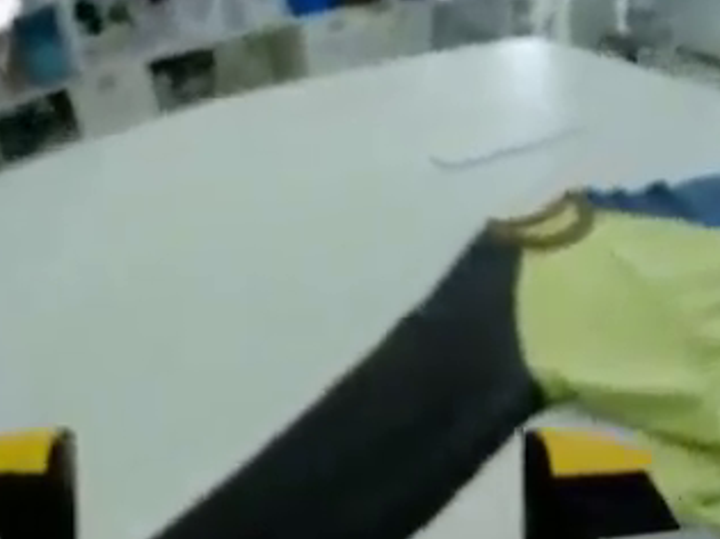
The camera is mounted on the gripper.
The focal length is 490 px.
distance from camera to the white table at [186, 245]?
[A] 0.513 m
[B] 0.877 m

A

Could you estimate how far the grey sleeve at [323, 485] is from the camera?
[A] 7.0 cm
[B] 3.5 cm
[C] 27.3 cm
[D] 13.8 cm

C

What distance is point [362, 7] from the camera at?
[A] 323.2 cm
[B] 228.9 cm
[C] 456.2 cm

B

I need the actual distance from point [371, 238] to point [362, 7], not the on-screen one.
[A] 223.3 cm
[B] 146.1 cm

A

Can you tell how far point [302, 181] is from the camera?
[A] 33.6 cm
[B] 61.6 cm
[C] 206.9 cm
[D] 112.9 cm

B

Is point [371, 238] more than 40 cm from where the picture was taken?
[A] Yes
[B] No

A

